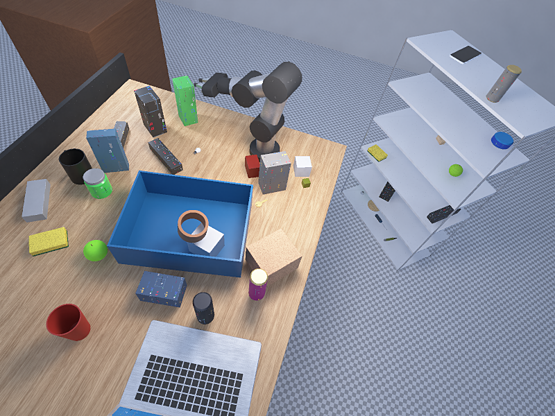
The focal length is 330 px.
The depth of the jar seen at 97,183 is 1.16m.
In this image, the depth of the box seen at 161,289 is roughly 0.99m.
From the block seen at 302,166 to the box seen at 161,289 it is 0.69m.
